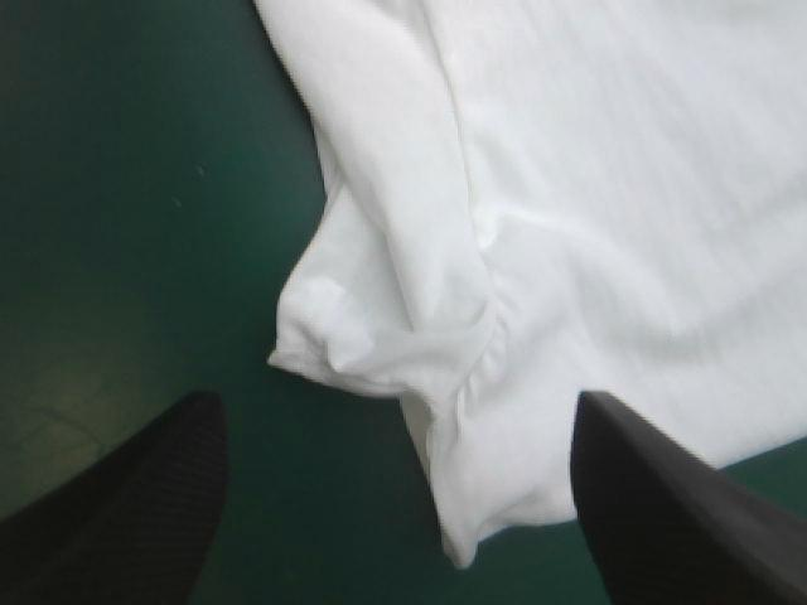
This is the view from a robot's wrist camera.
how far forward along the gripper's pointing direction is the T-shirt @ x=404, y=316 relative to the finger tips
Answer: 10.4cm.
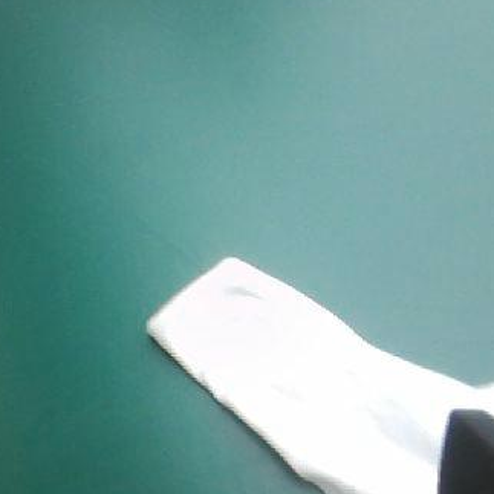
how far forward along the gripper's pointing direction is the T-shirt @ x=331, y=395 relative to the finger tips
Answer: 21.7cm.
